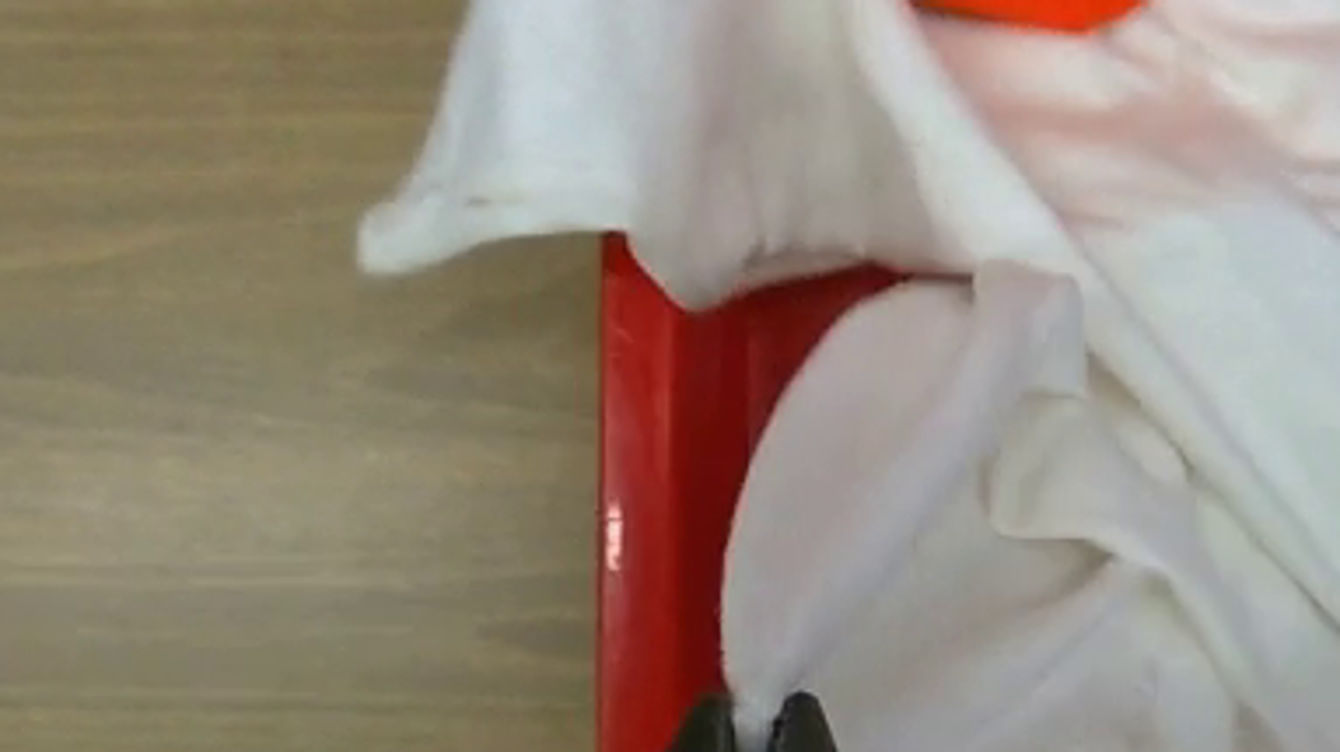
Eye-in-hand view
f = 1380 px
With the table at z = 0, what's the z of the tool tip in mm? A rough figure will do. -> The tips are 162 millimetres up.
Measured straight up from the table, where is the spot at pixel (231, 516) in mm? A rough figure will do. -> Its height is 0 millimetres.
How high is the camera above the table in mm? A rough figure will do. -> It's 311 millimetres up.
